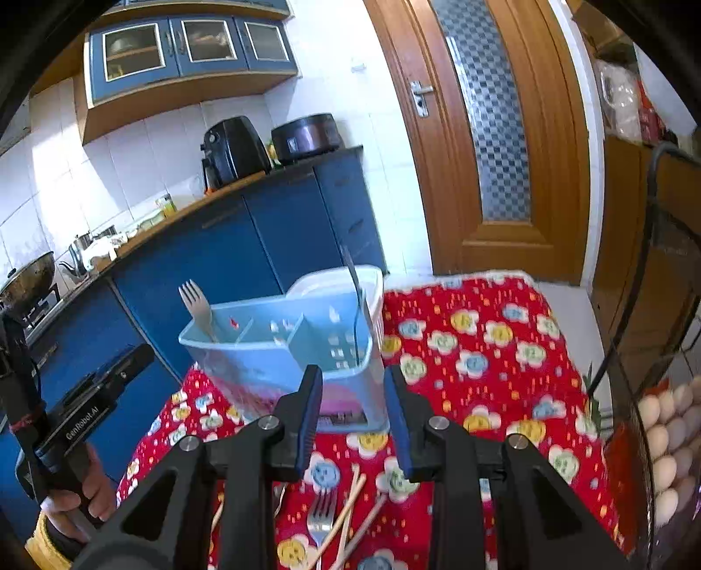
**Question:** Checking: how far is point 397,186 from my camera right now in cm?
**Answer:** 127.7 centimeters

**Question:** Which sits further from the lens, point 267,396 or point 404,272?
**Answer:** Point 404,272

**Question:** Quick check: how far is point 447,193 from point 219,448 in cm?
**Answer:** 132.1 centimeters

